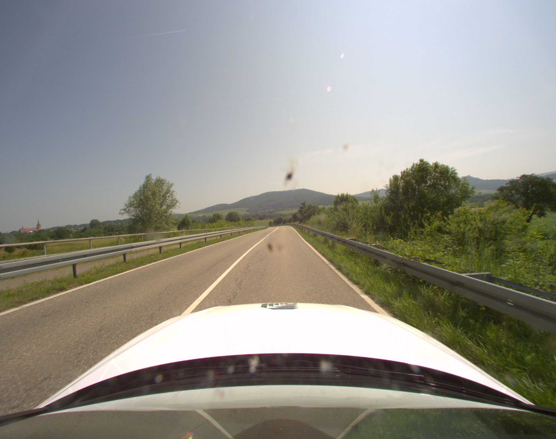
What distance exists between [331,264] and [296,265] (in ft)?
3.66

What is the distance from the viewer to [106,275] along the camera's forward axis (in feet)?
20.1

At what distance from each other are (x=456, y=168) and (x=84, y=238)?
19.2 metres

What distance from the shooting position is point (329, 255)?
25.9ft

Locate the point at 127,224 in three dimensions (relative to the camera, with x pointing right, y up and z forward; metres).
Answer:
(-17.03, -0.64, 24.91)

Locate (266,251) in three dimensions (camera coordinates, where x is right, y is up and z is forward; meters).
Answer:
(-0.55, -1.44, 10.22)

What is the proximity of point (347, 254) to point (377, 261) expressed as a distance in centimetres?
142

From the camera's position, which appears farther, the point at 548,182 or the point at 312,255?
the point at 548,182

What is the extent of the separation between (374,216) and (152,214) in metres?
23.1

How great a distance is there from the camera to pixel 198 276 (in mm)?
5759

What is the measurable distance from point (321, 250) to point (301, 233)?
12.1 m

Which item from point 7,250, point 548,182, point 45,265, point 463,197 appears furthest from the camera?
point 548,182

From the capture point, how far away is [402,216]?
12.5 metres

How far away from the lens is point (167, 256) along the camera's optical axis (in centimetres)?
954

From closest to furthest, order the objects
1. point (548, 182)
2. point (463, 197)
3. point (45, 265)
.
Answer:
point (45, 265) < point (463, 197) < point (548, 182)

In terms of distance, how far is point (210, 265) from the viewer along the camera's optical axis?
724cm

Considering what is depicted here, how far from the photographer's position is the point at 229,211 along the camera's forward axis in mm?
59909

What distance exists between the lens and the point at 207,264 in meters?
7.43

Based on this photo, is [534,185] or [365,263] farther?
[534,185]

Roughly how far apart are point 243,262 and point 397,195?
9.10m

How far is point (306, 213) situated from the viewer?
5012cm

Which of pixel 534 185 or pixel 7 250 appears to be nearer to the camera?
pixel 7 250

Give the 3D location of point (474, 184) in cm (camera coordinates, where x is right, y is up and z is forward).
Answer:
(998, 174, 1138)
